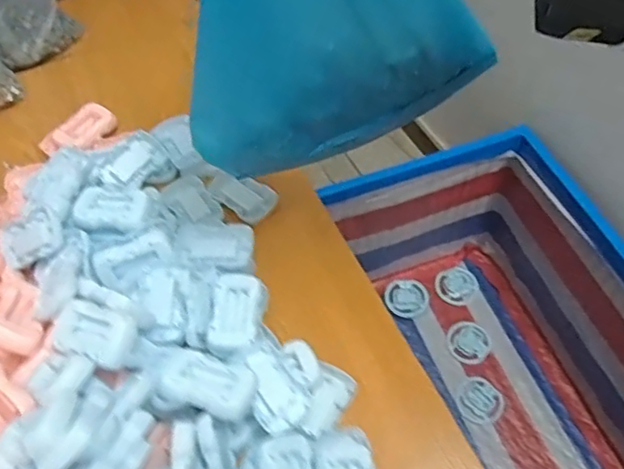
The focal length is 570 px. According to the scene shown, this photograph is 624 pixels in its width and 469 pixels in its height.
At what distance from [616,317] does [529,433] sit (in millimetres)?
357

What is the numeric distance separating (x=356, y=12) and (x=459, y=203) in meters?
0.996

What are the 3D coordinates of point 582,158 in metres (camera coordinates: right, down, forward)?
(0.532, -0.149, 1.123)

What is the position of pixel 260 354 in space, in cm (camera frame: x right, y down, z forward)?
(-5.2, 12.1, 57.7)

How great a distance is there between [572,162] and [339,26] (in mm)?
858

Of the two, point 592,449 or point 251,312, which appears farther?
point 592,449

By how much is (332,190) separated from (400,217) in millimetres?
226

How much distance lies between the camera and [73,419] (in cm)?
45.7

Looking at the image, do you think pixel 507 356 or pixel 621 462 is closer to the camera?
pixel 621 462

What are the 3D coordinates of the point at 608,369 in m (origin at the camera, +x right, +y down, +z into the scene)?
(0.619, 0.283, 1.193)

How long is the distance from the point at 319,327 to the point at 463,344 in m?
0.889

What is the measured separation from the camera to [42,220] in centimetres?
65.0

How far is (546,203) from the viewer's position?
120.6cm

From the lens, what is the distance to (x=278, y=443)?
1.730 feet

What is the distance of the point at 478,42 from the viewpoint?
45.7 cm

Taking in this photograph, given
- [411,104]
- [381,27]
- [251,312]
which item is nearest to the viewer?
[381,27]

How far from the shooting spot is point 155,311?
0.627m

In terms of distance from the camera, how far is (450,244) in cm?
155.9

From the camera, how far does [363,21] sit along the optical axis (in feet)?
1.418

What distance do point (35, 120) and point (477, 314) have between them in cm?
110.4

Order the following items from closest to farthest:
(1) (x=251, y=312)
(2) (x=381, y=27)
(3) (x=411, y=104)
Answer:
(2) (x=381, y=27) < (3) (x=411, y=104) < (1) (x=251, y=312)

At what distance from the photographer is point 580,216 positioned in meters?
1.122

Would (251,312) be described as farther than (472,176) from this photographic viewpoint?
No
